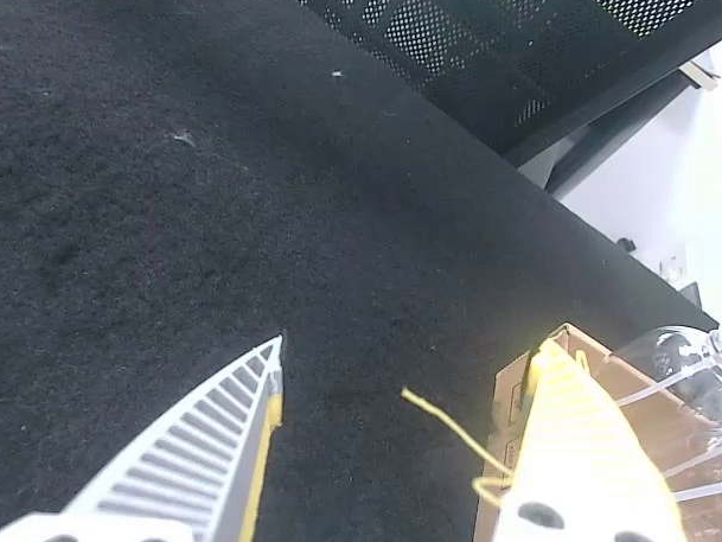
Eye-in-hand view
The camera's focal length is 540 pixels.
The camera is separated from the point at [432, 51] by 19.5 inches.
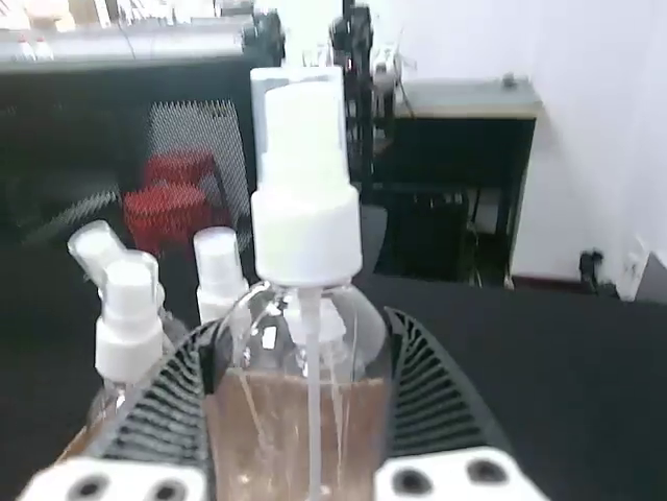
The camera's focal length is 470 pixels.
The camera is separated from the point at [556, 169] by 62.6 inches.
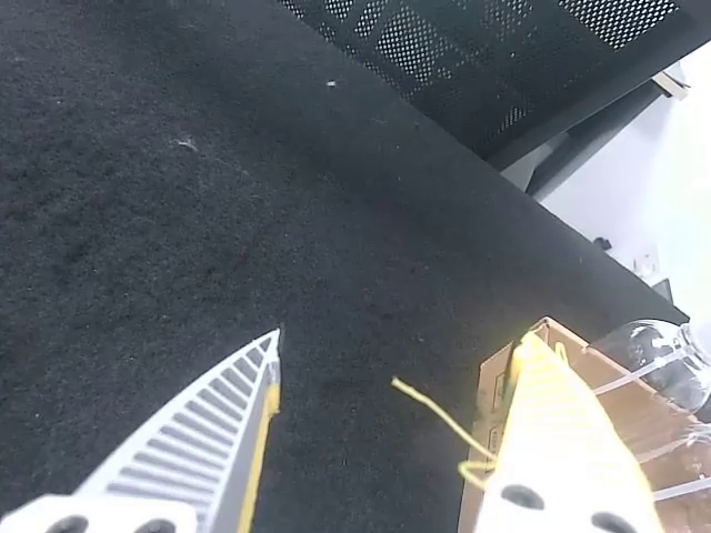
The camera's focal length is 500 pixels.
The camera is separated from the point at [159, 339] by 8.0 inches.
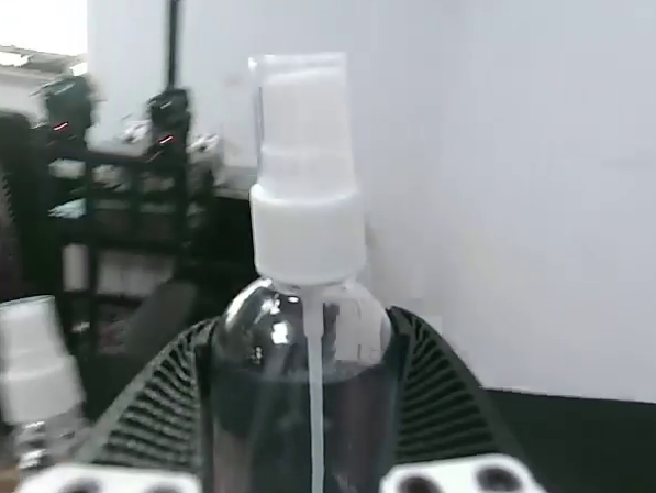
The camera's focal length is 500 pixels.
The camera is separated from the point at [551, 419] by 15.0 inches.
